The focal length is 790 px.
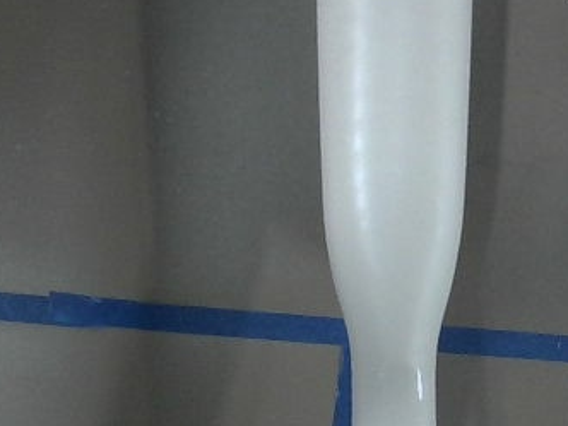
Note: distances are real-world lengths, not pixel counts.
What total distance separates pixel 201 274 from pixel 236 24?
0.267 feet

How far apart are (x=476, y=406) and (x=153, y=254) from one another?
124 mm

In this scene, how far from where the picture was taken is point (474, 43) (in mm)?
249

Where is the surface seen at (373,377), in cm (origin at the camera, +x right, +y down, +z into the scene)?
(2.4, 4.4, 20.9)

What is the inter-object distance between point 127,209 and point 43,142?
1.28 inches

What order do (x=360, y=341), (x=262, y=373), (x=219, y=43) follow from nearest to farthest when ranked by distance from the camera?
(x=360, y=341) → (x=219, y=43) → (x=262, y=373)

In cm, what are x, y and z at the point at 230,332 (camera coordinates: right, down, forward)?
(-1.8, 4.1, 27.1)

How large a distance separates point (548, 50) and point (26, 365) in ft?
0.661

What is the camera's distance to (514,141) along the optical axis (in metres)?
0.255

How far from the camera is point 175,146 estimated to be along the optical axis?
0.851ft

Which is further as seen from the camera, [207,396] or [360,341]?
[207,396]

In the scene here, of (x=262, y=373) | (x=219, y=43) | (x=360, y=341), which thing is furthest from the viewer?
(x=262, y=373)

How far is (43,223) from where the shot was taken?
266mm

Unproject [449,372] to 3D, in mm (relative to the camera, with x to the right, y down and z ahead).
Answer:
(58, 56, 272)

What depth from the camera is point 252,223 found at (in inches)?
10.36

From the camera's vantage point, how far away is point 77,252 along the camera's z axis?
0.877 feet

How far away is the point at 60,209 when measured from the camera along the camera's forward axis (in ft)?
0.868

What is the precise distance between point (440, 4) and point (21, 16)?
131mm

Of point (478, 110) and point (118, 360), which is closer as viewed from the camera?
point (478, 110)

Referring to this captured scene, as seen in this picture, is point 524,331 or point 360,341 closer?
point 360,341

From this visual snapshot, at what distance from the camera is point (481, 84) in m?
0.252

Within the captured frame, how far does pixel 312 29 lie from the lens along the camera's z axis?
0.250 metres

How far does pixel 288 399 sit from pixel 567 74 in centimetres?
14.5
